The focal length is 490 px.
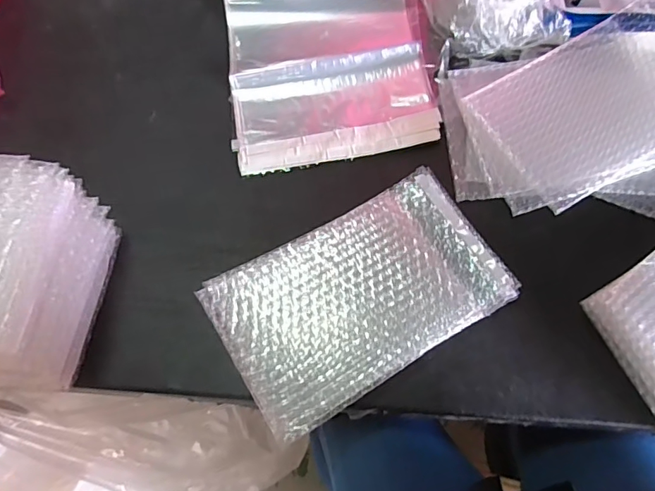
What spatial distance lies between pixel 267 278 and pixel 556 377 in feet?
1.103

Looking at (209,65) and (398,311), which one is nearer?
(398,311)

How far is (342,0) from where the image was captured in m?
0.734

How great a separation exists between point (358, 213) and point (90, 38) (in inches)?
18.94

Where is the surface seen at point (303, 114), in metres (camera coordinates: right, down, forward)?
(-0.031, -0.177, 0.668)

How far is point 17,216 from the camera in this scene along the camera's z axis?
46.4cm

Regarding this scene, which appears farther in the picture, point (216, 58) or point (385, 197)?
point (216, 58)

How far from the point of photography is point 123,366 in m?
0.546

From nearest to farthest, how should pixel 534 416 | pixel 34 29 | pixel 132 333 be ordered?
1. pixel 534 416
2. pixel 132 333
3. pixel 34 29

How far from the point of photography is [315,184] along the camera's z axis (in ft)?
2.043

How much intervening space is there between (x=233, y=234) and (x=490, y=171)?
318 mm

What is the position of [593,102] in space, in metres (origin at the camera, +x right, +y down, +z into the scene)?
(0.336, -0.181, 0.594)

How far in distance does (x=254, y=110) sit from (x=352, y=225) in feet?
0.743

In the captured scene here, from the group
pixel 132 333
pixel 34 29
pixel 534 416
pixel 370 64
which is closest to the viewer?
pixel 534 416

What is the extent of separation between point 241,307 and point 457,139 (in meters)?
0.344

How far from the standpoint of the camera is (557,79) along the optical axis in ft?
2.004

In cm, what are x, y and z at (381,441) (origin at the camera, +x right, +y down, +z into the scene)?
(6.1, 21.9, 54.1)

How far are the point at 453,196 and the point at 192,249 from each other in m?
0.318

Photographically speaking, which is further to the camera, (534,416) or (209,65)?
(209,65)

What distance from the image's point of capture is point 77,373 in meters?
0.537

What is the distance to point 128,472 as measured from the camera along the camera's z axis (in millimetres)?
688

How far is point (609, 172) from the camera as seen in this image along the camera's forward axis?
0.558m

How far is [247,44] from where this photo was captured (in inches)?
28.38
